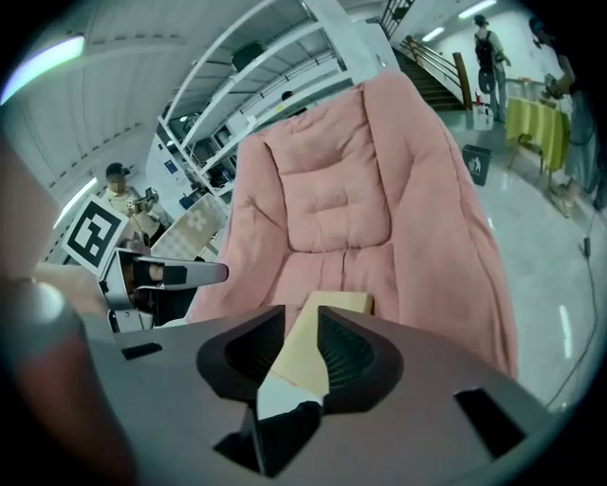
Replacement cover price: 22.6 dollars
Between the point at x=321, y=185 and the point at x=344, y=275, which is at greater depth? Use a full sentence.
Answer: Between the point at x=344, y=275 and the point at x=321, y=185, the one that lies farther from the camera is the point at x=321, y=185.
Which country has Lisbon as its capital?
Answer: Portugal
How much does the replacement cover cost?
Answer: The replacement cover costs 22.6 dollars.
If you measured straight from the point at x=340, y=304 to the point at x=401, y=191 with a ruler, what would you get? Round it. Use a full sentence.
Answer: The real-world distance between the point at x=340, y=304 and the point at x=401, y=191 is approximately 30 cm.
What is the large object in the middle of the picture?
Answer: It is a padded pink chair.
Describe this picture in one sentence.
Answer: A fisheye view shows a gripper in front of a padded chair in a large indoor space, with a few people and a staircase in the background.
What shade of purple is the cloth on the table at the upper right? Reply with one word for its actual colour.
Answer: Yellow
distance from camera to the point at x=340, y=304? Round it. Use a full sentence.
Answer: From the viewpoint of this photo, the point at x=340, y=304 is 32 cm away.
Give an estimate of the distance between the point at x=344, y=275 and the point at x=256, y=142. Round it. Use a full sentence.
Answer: From the point at x=344, y=275 to the point at x=256, y=142 it is 57 cm.
